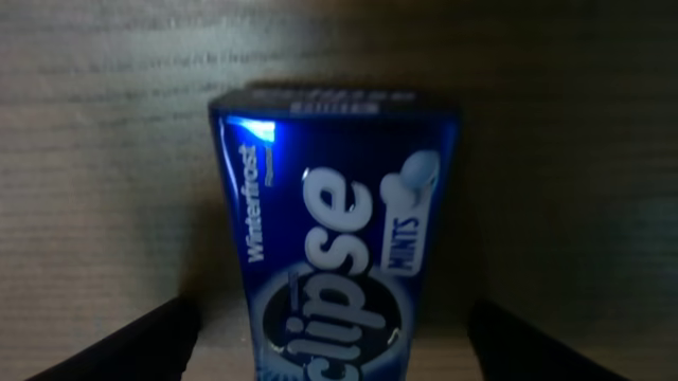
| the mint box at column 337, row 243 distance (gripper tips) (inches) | 1.8 |
